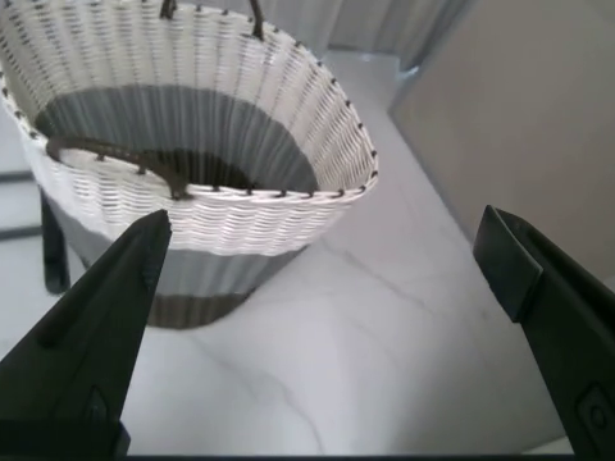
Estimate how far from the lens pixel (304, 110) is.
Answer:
The depth is 657 mm.
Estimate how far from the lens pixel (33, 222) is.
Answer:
The depth is 813 mm.
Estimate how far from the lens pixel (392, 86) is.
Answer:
The depth is 1495 mm.
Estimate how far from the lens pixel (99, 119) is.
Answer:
The depth is 699 mm.
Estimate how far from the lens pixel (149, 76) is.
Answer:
The depth is 674 mm.
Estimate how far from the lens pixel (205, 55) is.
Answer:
The depth is 654 mm.
